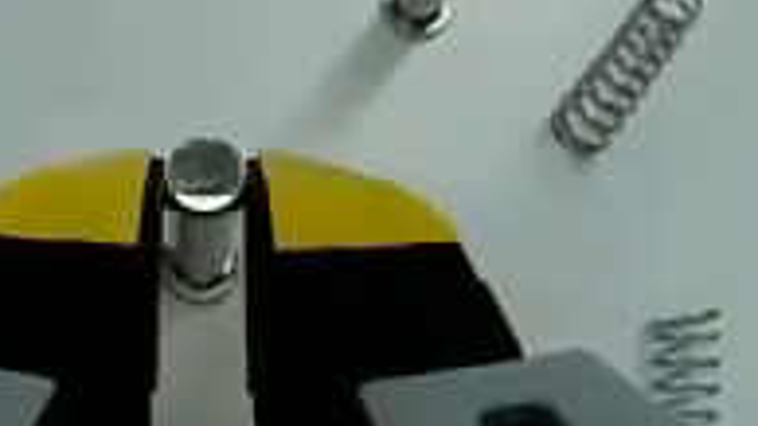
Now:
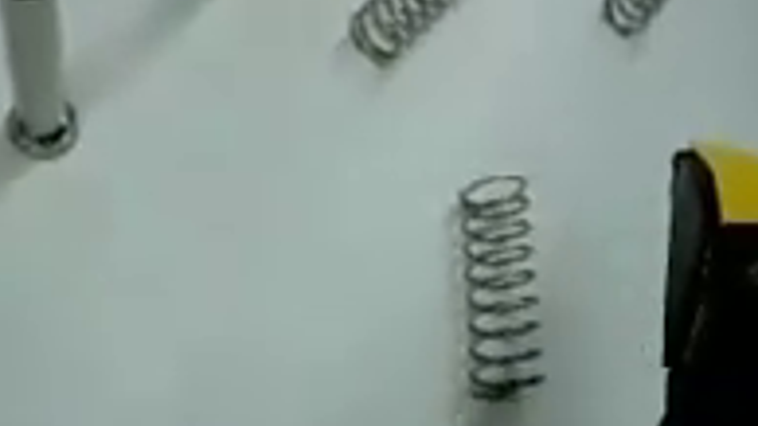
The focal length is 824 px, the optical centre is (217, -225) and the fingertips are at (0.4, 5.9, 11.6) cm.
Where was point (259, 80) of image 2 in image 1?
[449, 187]
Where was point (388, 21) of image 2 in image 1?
[594, 108]
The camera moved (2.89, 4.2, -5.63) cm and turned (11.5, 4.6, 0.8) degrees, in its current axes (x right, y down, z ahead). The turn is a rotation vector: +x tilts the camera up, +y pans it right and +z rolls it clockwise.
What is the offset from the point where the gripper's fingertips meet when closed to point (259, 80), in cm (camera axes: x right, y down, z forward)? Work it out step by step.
Same point in image 1: (449, 187)
Lens distortion: too large to triangulate
Estimated depth ~ 19.7 cm
Right of the camera ~ 1.1 cm
Down from the camera ~ 7.7 cm
Offset = (right, down, depth) - fingertips = (1.1, 7.7, 19.7) - (0.4, 5.9, 11.6) = (0.7, 1.8, 8.1) cm
Would closing now pinch that exact spot? no
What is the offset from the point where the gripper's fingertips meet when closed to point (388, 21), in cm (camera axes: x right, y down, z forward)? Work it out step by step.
Same point in image 1: (594, 108)
Lens distortion: too large to triangulate
Estimated depth ~ 20.4 cm
Right of the camera ~ 4.4 cm
Down from the camera ~ 6.4 cm
Offset = (right, down, depth) - fingertips = (4.4, 6.4, 20.4) - (0.4, 5.9, 11.6) = (4.0, 0.5, 8.8) cm
Would closing now pinch that exact spot? no
